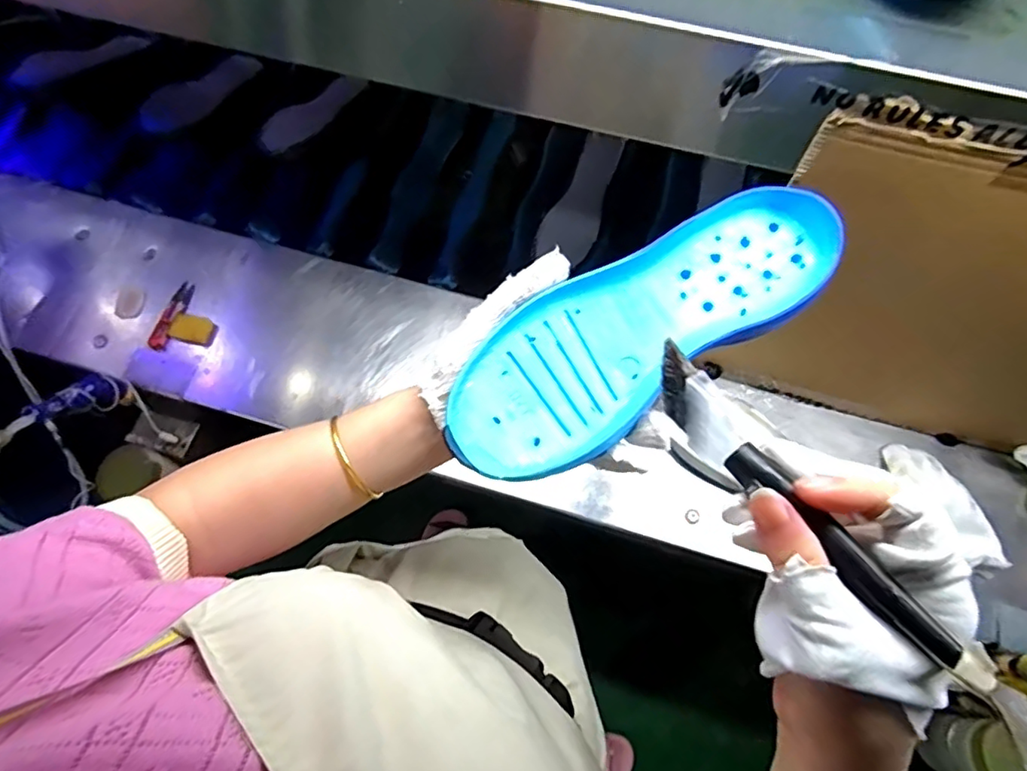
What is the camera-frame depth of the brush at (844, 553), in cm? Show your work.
Edge pixels: (662, 373), (987, 697)
True size parallel to the image plane: about 18.6 cm
Apparent size = sqrt((987 - 662)^2 + (697 - 373)^2) = 459 px
Focal length: about 570 px
Distance = focal length * true size / apparent size = 570 * 18.6 / 459 = 23.1 cm
